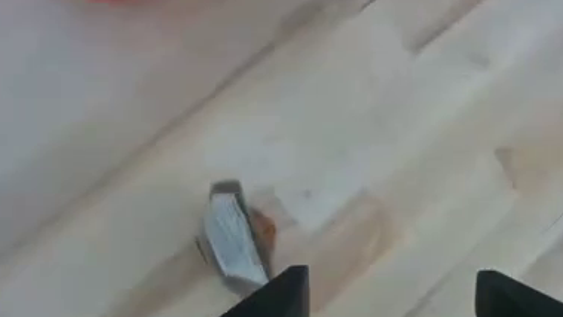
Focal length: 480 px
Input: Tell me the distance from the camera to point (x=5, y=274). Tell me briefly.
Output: The z-distance from the camera to point (x=5, y=274) is 265 mm.
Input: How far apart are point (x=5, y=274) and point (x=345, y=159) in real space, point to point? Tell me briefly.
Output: The straight-line distance between point (x=5, y=274) and point (x=345, y=159) is 197 mm.
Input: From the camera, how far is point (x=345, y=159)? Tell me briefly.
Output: The camera sees point (x=345, y=159) at a depth of 308 mm.
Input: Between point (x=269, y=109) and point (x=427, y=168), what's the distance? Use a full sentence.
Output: A straight line from point (x=269, y=109) to point (x=427, y=168) would be 115 mm long.
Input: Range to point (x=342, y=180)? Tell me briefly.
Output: The picture puts point (x=342, y=180) at a depth of 308 mm.
